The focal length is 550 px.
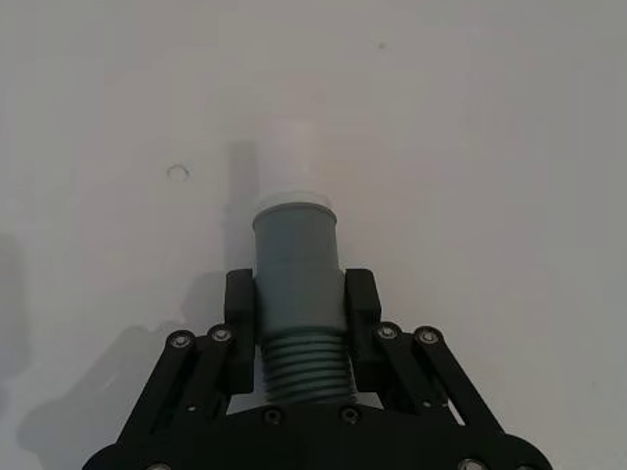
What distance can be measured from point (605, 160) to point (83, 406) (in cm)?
19.5

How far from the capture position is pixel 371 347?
0.488 feet

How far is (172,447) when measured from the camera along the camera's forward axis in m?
0.106

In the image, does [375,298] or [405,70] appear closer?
[375,298]

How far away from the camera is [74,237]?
0.179 metres

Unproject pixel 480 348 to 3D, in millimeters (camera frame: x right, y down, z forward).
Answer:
(51, 35, 172)

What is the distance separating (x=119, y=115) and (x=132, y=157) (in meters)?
0.018

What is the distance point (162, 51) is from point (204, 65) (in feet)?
0.058

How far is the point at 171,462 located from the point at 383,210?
4.38 inches

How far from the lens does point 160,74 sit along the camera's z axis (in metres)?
0.205

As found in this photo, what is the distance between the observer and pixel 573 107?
8.21 inches

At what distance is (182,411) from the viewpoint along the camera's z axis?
0.126m

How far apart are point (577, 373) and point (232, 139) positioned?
137mm

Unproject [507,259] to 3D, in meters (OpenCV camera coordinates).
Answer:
(0.063, 0.008, 0.183)

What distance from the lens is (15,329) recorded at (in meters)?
0.167

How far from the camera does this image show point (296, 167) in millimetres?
177

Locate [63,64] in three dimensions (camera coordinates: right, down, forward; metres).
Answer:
(-0.097, -0.066, 0.203)

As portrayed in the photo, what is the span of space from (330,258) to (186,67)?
0.326 ft

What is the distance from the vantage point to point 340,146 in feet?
0.642
